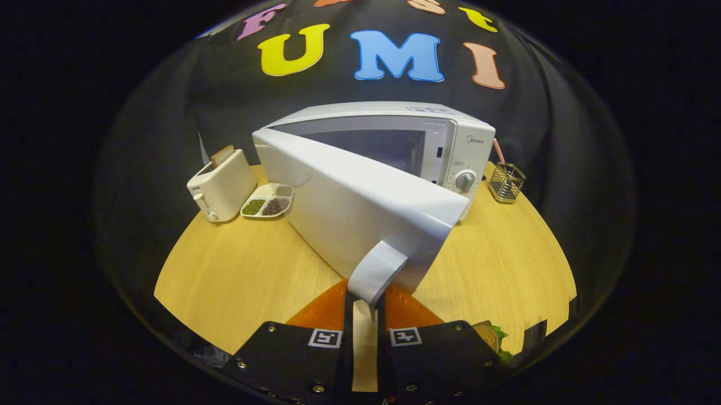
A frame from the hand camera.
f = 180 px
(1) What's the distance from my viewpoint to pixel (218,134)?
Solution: about 0.640 m
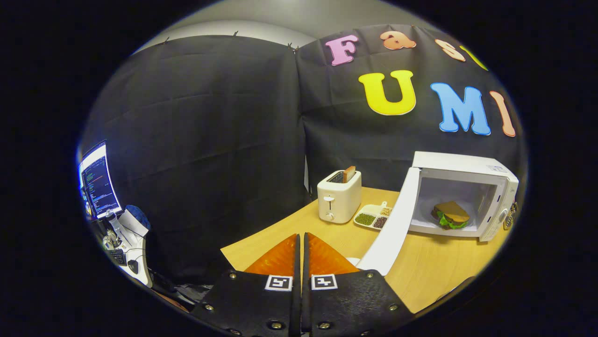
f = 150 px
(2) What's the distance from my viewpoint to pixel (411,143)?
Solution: about 0.634 m
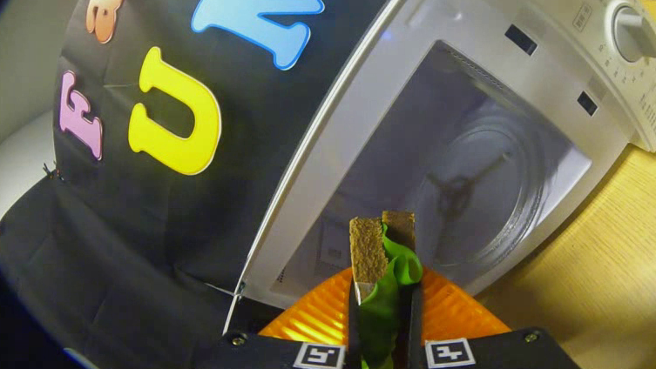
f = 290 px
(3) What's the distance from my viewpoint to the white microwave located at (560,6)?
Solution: about 0.071 m
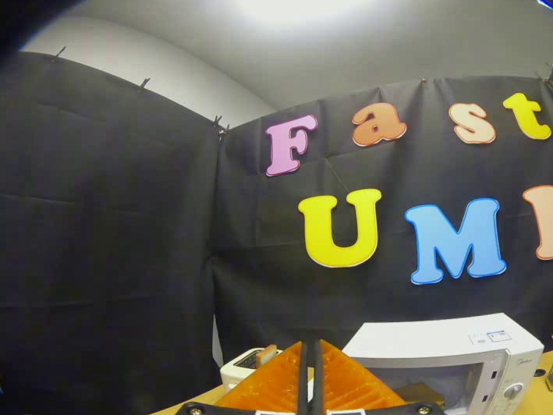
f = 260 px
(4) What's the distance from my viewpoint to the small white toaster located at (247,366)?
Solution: about 0.528 m
